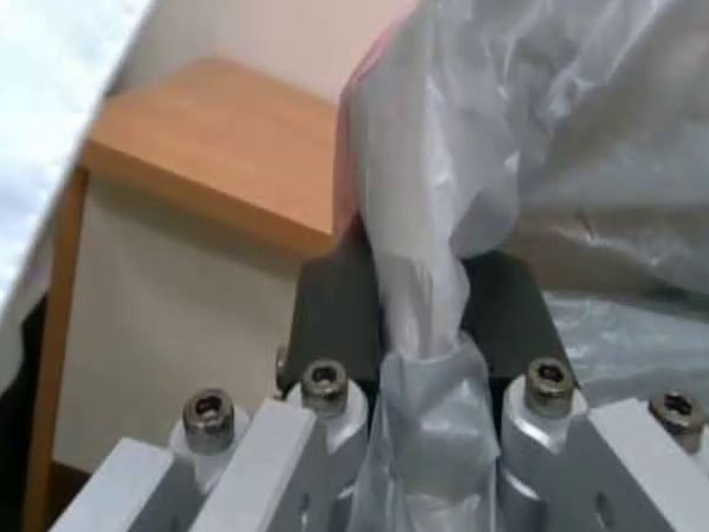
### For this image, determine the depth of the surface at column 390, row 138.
Approx. 11.6 cm.

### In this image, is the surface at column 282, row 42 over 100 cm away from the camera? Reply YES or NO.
NO.

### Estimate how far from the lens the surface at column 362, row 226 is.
Approx. 13.0 cm.

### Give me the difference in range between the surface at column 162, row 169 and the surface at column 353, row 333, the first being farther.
Approx. 17.6 cm.

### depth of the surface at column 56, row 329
Approx. 32.1 cm.

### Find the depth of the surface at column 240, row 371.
Approx. 32.6 cm.

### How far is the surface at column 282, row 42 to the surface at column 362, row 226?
Approx. 51.0 cm.

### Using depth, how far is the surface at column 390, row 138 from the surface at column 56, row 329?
Approx. 27.1 cm.

